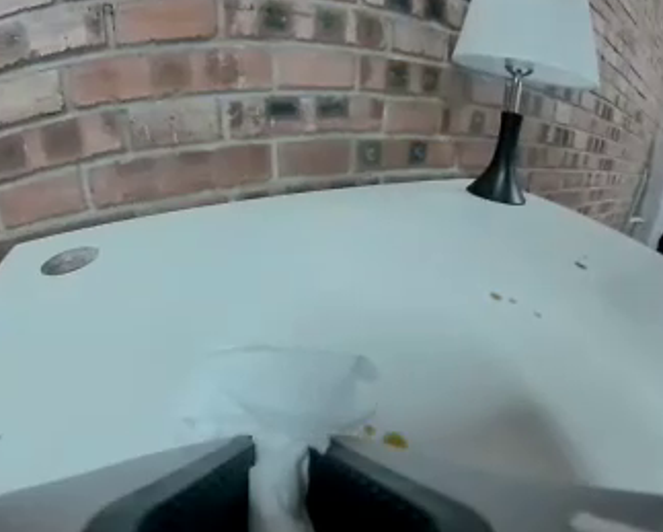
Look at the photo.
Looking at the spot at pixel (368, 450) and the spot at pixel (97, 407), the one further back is the spot at pixel (97, 407).
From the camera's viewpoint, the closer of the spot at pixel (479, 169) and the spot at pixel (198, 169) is the spot at pixel (198, 169).
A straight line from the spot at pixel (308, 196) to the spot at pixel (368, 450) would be 0.37 m long.
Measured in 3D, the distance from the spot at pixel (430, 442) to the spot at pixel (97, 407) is 0.16 m.
